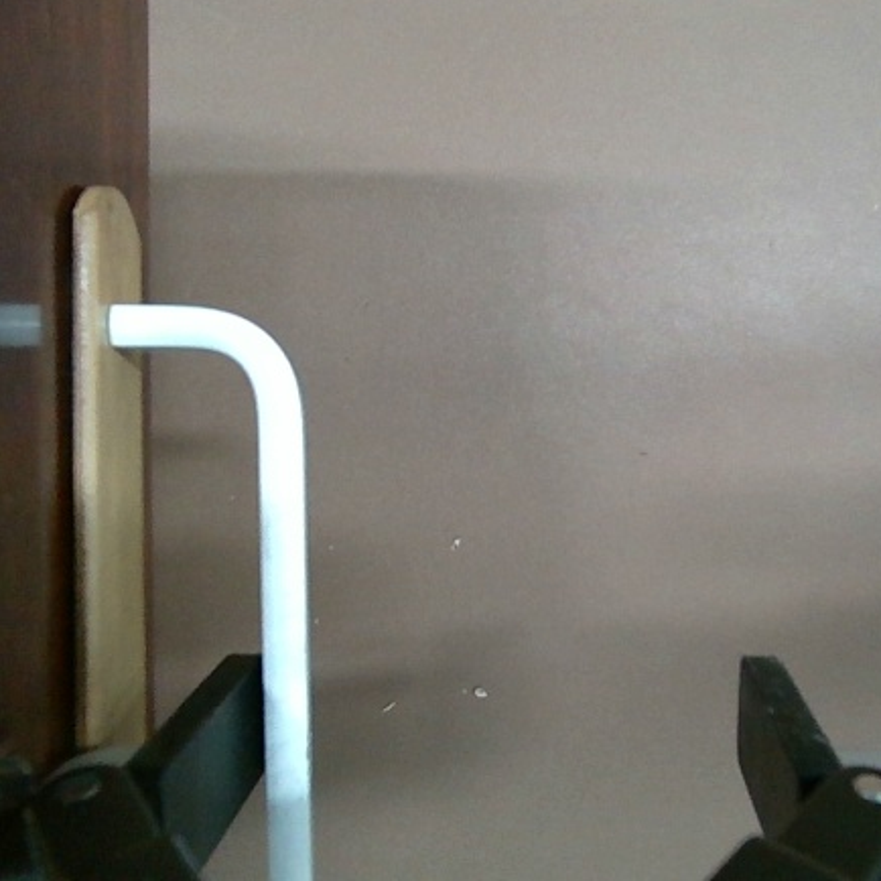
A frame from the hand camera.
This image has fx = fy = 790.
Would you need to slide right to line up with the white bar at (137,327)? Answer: No.
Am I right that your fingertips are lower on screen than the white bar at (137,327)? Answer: Yes.
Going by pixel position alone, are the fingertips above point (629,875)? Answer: Yes.
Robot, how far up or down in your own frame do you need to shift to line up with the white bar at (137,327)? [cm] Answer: Up by 7.7 cm.
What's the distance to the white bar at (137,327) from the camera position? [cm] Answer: 13.4 cm.
